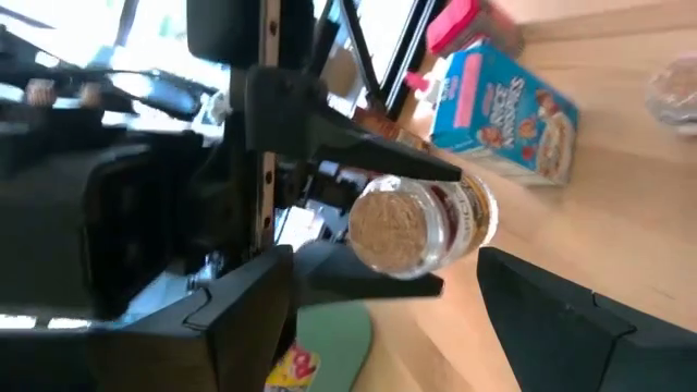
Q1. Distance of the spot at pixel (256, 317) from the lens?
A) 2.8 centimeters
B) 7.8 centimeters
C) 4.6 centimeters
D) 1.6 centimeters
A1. B

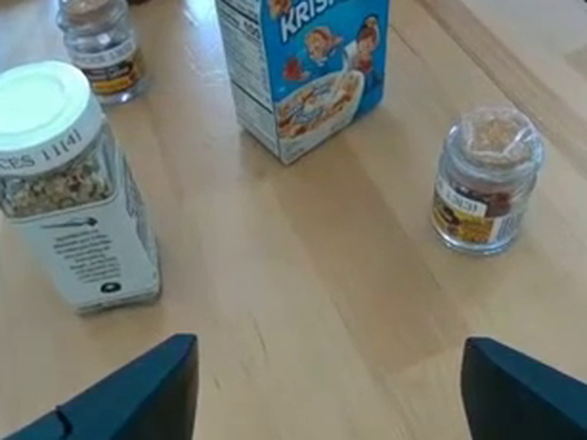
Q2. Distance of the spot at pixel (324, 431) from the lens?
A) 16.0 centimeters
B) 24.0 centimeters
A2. B

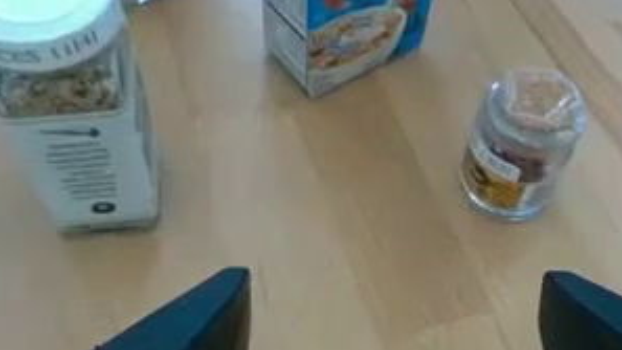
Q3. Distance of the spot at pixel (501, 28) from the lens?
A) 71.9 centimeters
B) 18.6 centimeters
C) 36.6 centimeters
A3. C

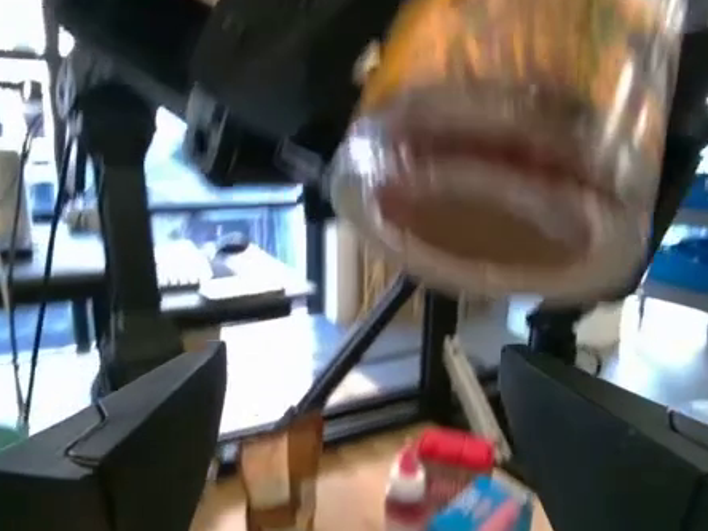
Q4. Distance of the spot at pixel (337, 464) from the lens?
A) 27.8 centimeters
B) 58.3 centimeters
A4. B

